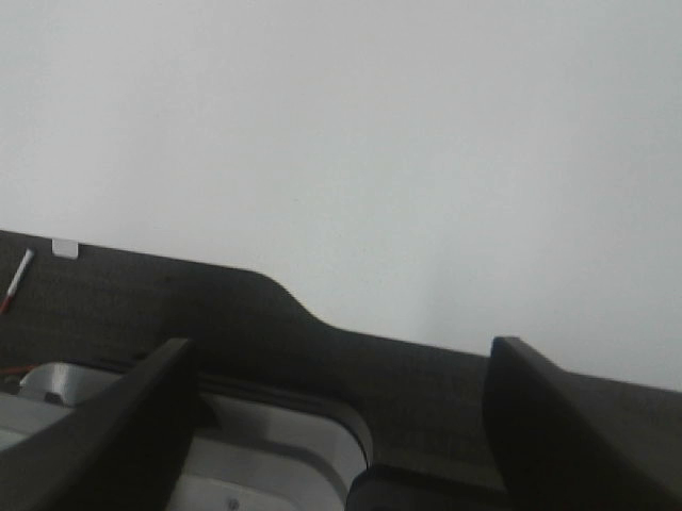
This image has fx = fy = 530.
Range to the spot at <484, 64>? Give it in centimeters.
31.9
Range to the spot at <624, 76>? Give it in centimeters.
30.8
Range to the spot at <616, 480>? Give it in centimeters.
7.1
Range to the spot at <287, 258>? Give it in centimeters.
31.6
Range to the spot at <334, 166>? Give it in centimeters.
32.1
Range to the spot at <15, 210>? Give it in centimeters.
34.1
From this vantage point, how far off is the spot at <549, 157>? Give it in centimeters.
30.7
